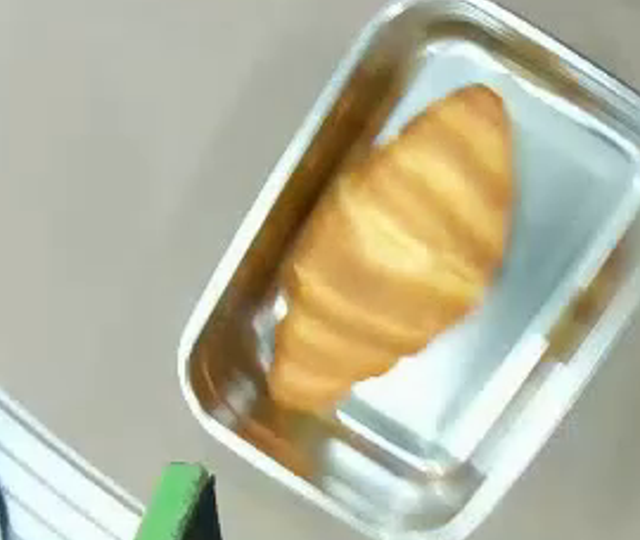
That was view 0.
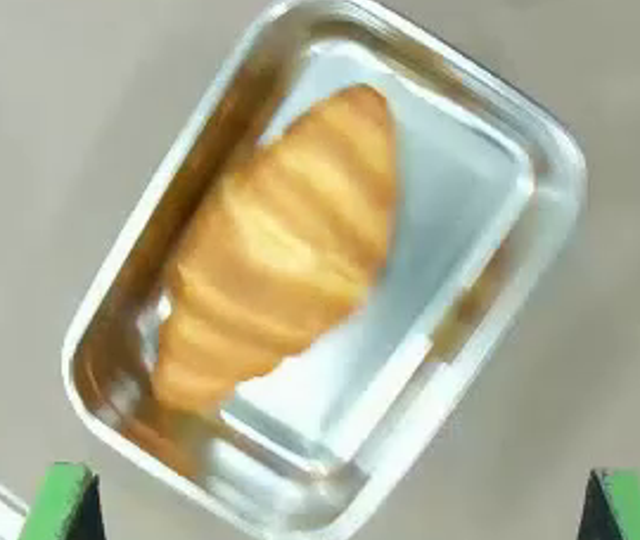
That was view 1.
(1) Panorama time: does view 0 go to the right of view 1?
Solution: no
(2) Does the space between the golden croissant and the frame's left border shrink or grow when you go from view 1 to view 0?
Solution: grow
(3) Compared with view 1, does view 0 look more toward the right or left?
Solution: left
